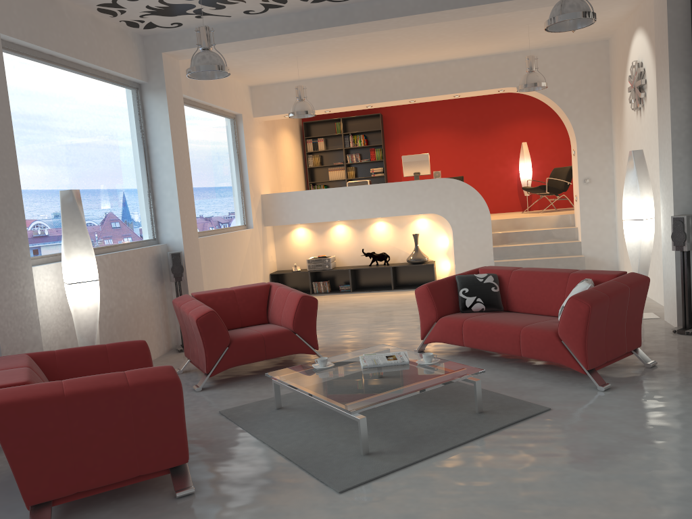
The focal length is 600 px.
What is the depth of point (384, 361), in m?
4.457
